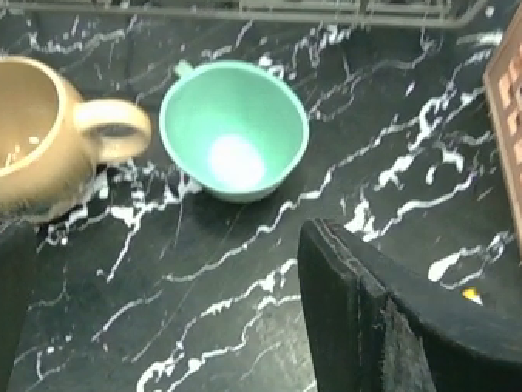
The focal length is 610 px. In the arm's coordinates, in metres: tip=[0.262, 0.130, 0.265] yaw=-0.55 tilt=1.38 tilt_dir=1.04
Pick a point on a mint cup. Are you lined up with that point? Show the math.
Mint cup: at (232, 121)
Going straight down, the gripper lands at: (228, 383)
Gap right in the image: about 0.011 m
Gap up in the image: about 0.167 m
Image right, in the arm's axes = (cos(yaw), sin(yaw)) = (cos(-0.55), sin(-0.55)) = (0.853, -0.523)
Image up, in the arm's axes = (-sin(yaw), cos(yaw)) = (0.523, 0.853)
Move = gap right * image right + gap up * image up = 0.011 * (0.853, -0.523) + 0.167 * (0.523, 0.853) = (0.097, 0.137) m
New position = tip + move = (0.262, 0.130) + (0.097, 0.137) = (0.359, 0.267) m
Distance to move = sqrt(0.097^2 + 0.137^2) = 0.168 m
Lined up (within 0.02 m)? 0.168 >= 0.02, so no
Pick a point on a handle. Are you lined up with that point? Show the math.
Handle: at (101, 113)
Going straight down, the gripper lands at: (228, 383)
Gap right in the image: about -0.067 m
Gap up in the image: about 0.145 m
Image right, in the arm's axes = (cos(yaw), sin(yaw)) = (cos(-0.55), sin(-0.55)) = (0.853, -0.523)
Image up, in the arm's axes = (-sin(yaw), cos(yaw)) = (0.523, 0.853)
Move = gap right * image right + gap up * image up = -0.067 * (0.853, -0.523) + 0.145 * (0.523, 0.853) = (0.019, 0.159) m
New position = tip + move = (0.262, 0.130) + (0.019, 0.159) = (0.281, 0.289) m
Distance to move = sqrt(0.019^2 + 0.159^2) = 0.160 m
Lined up (within 0.02 m)? 0.160 >= 0.02, so no
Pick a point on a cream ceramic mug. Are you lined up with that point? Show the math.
Cream ceramic mug: at (22, 128)
Going straight down, the gripper lands at: (228, 383)
Gap right in the image: about -0.135 m
Gap up in the image: about 0.167 m
Image right, in the arm's axes = (cos(yaw), sin(yaw)) = (cos(-0.55), sin(-0.55)) = (0.853, -0.523)
Image up, in the arm's axes = (-sin(yaw), cos(yaw)) = (0.523, 0.853)
Move = gap right * image right + gap up * image up = -0.135 * (0.853, -0.523) + 0.167 * (0.523, 0.853) = (-0.028, 0.213) m
New position = tip + move = (0.262, 0.130) + (-0.028, 0.213) = (0.234, 0.343) m
Distance to move = sqrt((-0.028)^2 + 0.213^2) = 0.215 m
Lined up (within 0.02 m)? 0.215 >= 0.02, so no
